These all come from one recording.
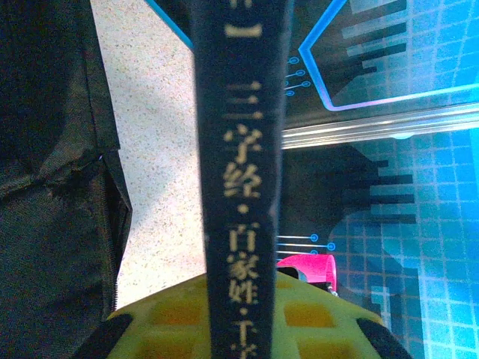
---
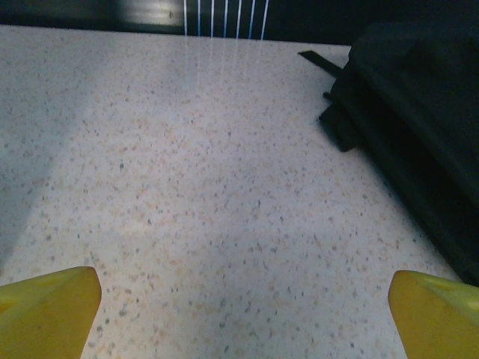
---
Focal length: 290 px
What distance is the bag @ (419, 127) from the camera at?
202 millimeters
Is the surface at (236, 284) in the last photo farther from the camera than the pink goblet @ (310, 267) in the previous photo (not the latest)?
nope
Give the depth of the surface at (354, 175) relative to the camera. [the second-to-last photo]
681 millimeters
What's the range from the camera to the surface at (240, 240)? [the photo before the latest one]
46 millimeters
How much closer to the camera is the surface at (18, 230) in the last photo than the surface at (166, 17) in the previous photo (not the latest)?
242 millimeters
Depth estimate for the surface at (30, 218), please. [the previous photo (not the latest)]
183 millimeters
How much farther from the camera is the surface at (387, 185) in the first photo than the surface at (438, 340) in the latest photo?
571 millimeters
